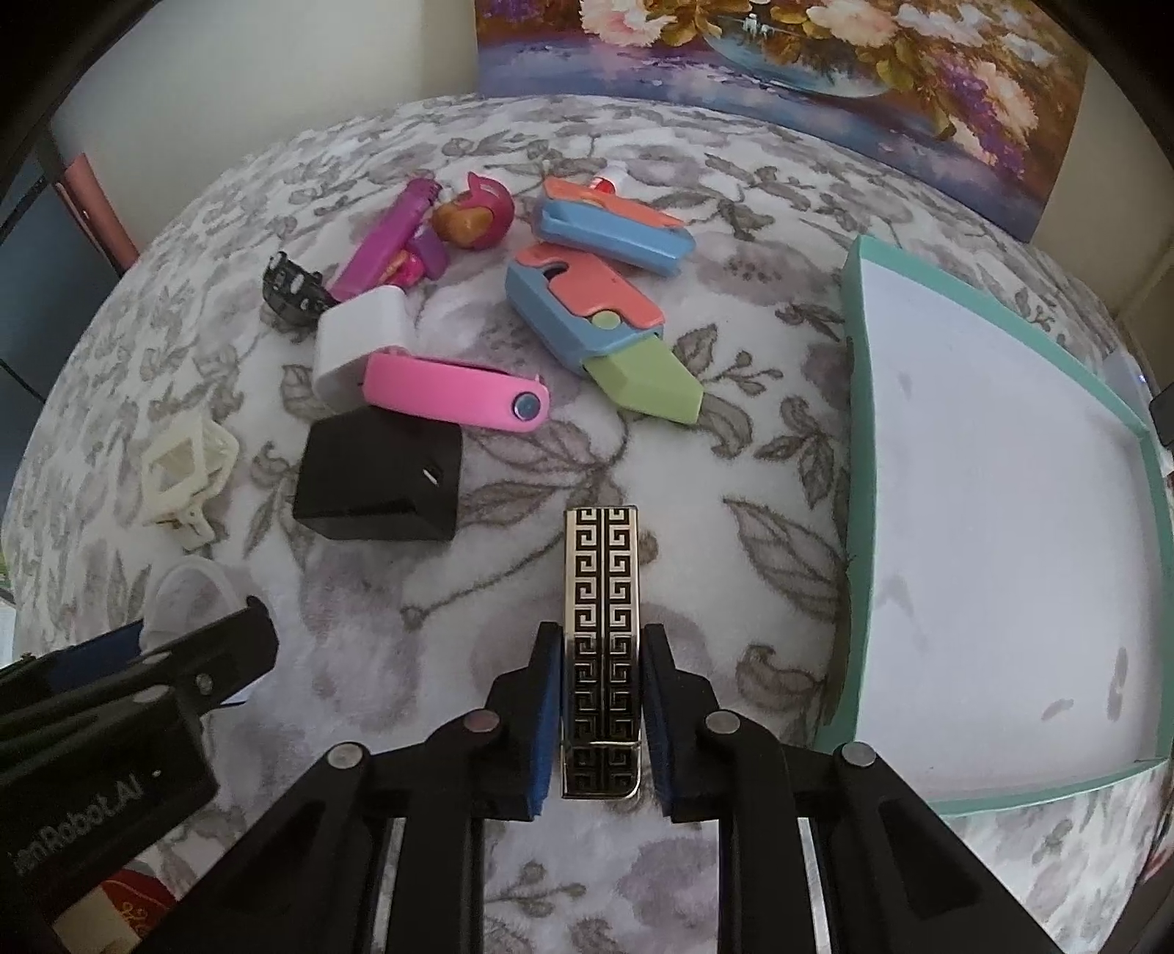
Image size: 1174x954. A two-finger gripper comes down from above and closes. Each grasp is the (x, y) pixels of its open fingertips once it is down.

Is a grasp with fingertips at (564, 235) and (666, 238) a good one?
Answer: No

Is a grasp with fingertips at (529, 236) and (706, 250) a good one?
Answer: Yes

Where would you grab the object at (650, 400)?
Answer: [[520, 243], [709, 256]]

